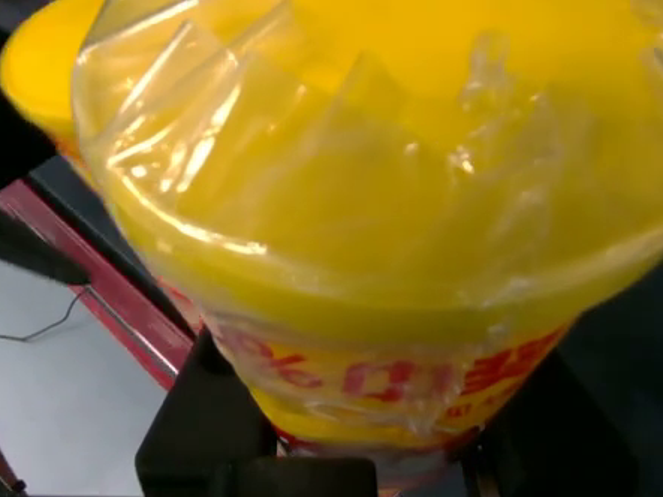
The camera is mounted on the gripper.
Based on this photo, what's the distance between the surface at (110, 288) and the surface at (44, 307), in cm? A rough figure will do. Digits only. 117
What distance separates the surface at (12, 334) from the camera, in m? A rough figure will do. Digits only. 1.30
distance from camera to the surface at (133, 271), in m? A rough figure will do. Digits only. 0.35
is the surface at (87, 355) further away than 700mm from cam Yep.
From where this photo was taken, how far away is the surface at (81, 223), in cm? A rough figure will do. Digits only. 38
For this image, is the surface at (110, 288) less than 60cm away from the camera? Yep.
